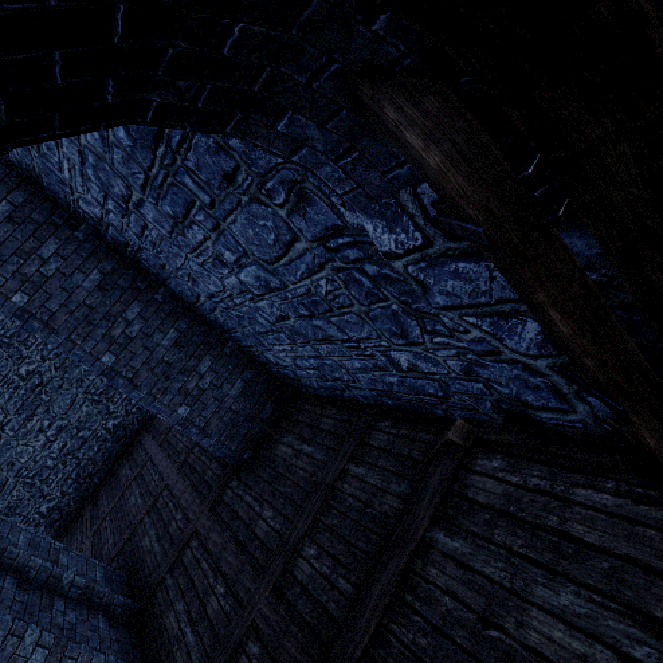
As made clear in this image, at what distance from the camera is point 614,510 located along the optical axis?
2.64m

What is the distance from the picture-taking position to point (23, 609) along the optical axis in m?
5.36

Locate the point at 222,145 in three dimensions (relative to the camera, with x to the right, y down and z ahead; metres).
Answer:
(-0.74, -1.25, 2.93)

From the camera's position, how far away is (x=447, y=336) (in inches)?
133

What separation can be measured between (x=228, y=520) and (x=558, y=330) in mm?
6485

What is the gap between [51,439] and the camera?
1474 centimetres

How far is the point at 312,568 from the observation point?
4.83 meters

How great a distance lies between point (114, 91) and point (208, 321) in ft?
20.4

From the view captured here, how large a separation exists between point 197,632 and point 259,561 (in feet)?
4.24

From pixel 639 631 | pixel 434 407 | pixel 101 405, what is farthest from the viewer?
pixel 101 405

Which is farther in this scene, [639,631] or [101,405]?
[101,405]

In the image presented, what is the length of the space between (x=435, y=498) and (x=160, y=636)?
5.30 metres

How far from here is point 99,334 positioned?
6.72 m

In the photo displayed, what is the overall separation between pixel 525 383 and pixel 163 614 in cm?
672

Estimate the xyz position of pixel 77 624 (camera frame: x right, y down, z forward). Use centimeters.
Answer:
(-366, 423, 581)

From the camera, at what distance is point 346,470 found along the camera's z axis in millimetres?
5571

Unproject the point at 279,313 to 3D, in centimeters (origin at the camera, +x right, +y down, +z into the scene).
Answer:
(-62, -21, 511)

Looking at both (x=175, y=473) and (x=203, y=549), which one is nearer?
(x=203, y=549)

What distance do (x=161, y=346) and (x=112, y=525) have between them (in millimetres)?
7007

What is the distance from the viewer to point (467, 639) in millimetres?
2701

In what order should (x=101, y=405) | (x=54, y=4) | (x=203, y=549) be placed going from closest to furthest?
(x=54, y=4) → (x=203, y=549) → (x=101, y=405)

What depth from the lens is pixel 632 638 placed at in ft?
7.18

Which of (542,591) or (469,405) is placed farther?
(469,405)
